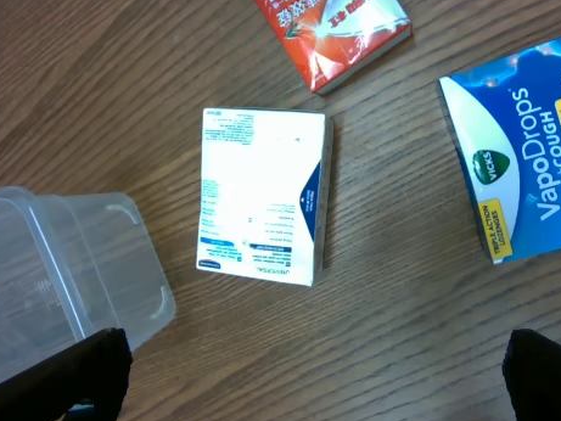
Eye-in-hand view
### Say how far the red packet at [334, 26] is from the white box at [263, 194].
Approximately 110 millimeters.

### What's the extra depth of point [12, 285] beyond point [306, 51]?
Approximately 146 millimeters.

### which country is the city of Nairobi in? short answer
Kenya

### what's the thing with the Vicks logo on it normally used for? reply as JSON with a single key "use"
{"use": "soothing coughs and sore throats"}

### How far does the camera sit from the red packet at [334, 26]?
Approximately 230 millimeters.

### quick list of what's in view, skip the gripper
clear plastic container, white box, red packet, blue VapoDrops box, wooden surface

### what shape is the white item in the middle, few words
flat rectangular box

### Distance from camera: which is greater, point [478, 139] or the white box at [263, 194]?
The white box at [263, 194].

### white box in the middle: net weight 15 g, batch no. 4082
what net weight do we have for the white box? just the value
15 g

